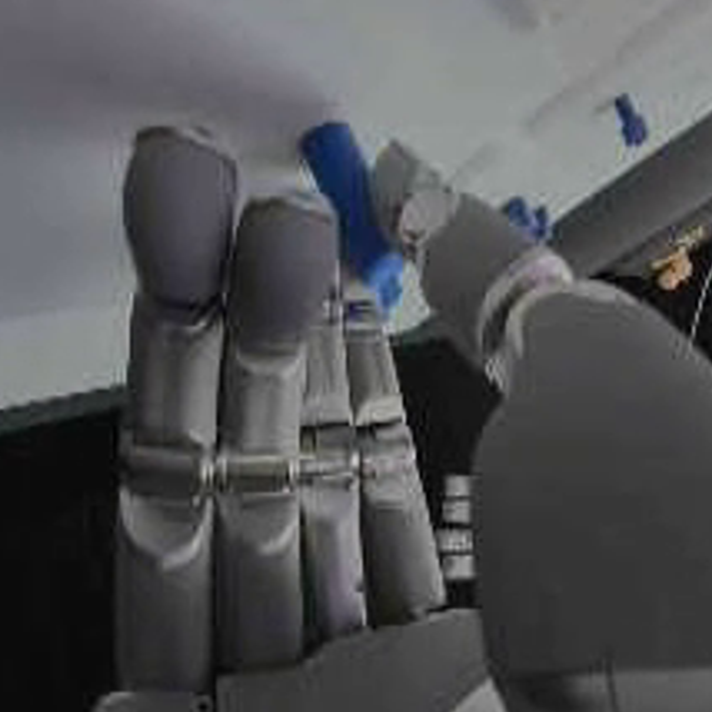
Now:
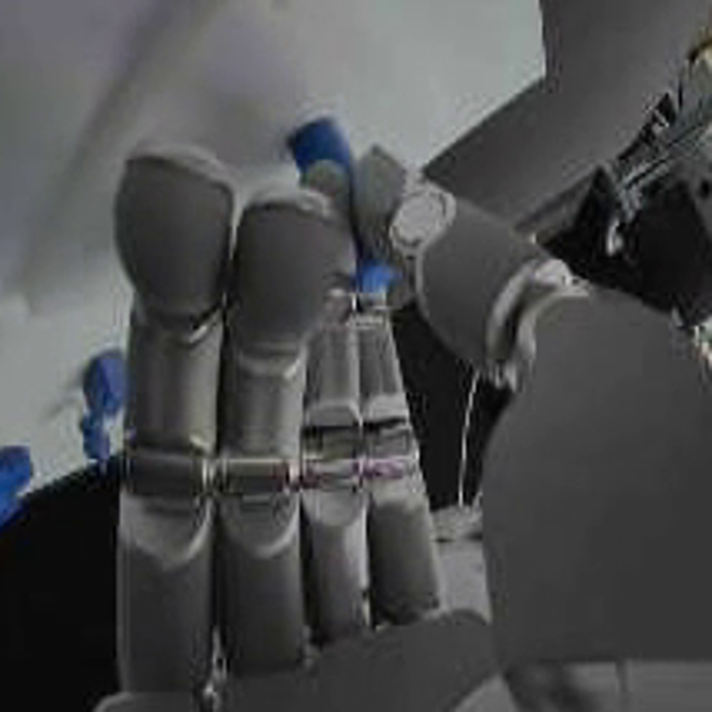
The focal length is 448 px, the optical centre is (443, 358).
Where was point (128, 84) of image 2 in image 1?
[657, 26]
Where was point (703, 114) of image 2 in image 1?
out of view
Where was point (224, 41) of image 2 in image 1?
[693, 19]
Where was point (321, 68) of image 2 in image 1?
[708, 42]
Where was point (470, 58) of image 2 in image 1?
out of view
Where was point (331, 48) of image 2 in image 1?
out of view
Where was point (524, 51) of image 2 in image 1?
out of view
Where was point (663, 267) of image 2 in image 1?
out of view
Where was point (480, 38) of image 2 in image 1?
out of view
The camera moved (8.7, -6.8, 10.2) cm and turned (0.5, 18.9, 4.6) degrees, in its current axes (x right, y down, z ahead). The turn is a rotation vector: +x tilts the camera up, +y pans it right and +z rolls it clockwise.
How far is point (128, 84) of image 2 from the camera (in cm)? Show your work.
Same point in image 1: (657, 26)
Lens distortion: too large to triangulate
Depth ≈ 6.9 cm
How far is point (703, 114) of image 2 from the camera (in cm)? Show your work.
Same point in image 1: out of view, so can't triangulate
Depth ≈ 89.7 cm
